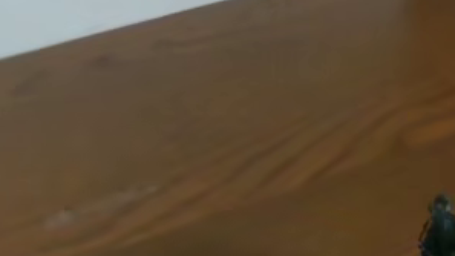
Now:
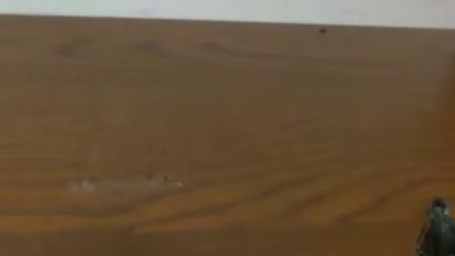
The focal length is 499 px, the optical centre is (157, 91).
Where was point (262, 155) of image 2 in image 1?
[229, 135]
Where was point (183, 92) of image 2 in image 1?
[141, 96]
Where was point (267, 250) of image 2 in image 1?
[249, 228]
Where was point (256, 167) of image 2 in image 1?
[225, 149]
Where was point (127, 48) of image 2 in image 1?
[80, 68]
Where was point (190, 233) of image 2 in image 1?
[171, 233]
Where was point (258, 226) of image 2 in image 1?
[236, 206]
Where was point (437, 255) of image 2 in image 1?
on the gripper
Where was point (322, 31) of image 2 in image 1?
out of view
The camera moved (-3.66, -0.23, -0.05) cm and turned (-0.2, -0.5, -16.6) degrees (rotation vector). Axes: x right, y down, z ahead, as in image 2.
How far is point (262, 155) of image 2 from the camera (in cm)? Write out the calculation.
Same point in image 1: (229, 135)
Lens distortion: small
With the camera's turn undone = (229, 135) rotated by (0.2, 0.5, 16.6) degrees = (218, 153)
Shift in x = 218 - 262 = -44 px
Pixels from centre = 218 - 157 = 61 px
Depth = (focal length * move right - pixels from centre * move ahead) / shift = (499 * (-3.66) - 61 * (-0.05)) / (-44) = (-1826.34 - (-3.05)) / (-44) = -1823.29 / (-44) = 41.4 cm
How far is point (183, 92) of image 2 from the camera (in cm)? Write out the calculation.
Same point in image 1: (141, 96)
Lens distortion: small
With the camera's turn undone = (141, 96) rotated by (0.2, 0.5, 16.6) degrees = (145, 90)
Shift in x = 145 - 183 = -38 px
Pixels from centre = 145 - 157 = -12 px
Depth = (focal length * move right - pixels from centre * move ahead) / shift = (499 * (-3.66) - (-12) * (-0.05)) / (-38) = (-1826.34 - 0.6) / (-38) = -1826.94 / (-38) = 48.1 cm
